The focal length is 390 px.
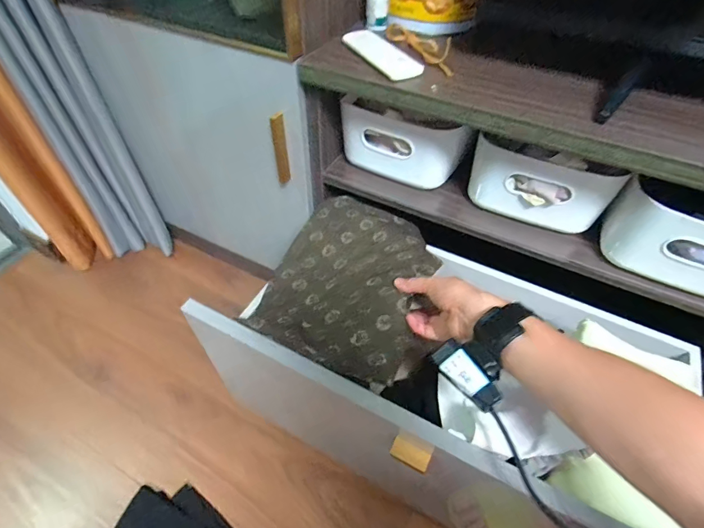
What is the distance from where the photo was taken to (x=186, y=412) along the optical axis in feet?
2.559

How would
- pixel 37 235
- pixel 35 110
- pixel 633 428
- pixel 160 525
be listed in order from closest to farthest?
pixel 633 428
pixel 160 525
pixel 35 110
pixel 37 235

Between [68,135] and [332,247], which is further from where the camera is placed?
[68,135]

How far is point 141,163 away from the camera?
90.9 centimetres

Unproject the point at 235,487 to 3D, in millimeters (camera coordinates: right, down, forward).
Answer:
(-208, 400, 694)

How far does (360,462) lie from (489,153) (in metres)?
0.573

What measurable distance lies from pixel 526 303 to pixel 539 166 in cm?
22.1

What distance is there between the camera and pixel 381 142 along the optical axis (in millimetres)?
600

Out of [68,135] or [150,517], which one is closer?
[150,517]

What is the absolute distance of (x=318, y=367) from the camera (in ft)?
1.427

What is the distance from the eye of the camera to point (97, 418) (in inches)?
30.43

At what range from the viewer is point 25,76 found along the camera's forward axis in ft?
2.314

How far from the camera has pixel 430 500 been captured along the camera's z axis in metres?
0.666

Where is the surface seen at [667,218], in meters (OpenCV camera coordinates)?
(0.362, -0.052, 0.444)

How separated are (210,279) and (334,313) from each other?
59.0 cm

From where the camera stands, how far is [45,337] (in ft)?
2.929

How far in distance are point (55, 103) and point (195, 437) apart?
0.706 meters

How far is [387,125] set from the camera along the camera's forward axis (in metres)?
0.571

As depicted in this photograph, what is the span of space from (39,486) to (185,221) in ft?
2.033

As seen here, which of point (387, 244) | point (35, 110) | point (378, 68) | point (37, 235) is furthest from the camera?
point (37, 235)

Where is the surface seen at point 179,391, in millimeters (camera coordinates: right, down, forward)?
(-359, 266, 808)

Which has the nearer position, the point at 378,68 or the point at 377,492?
the point at 378,68

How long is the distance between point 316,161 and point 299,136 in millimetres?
54
